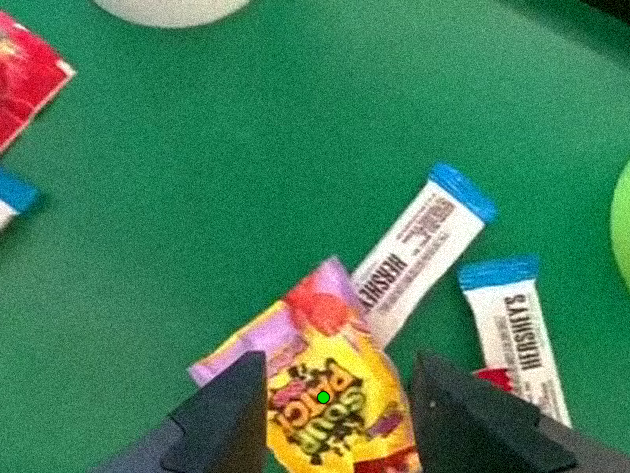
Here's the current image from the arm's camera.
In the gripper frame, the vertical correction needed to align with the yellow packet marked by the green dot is 5.3 centimeters down.
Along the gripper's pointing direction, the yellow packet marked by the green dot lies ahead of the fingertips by 7.2 centimeters.
